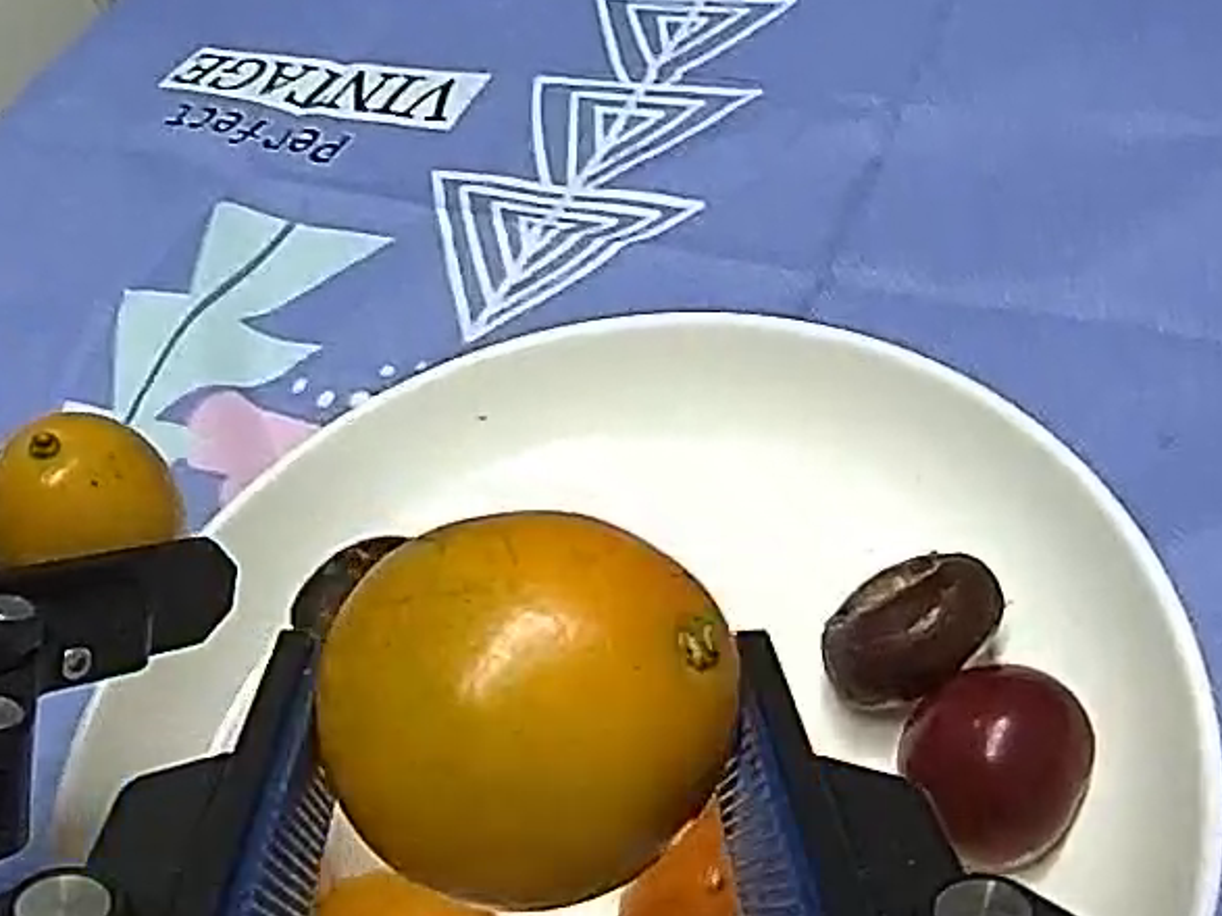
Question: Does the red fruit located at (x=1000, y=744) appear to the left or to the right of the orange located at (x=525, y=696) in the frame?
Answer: Right.

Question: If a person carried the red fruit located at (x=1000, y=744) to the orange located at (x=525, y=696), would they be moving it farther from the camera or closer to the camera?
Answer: Closer.

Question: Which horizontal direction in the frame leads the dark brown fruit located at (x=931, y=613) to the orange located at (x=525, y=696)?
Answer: Left.

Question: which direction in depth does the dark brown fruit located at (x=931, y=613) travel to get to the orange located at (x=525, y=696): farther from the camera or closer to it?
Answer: Closer.

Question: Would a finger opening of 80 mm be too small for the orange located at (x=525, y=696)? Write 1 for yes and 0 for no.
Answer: 0

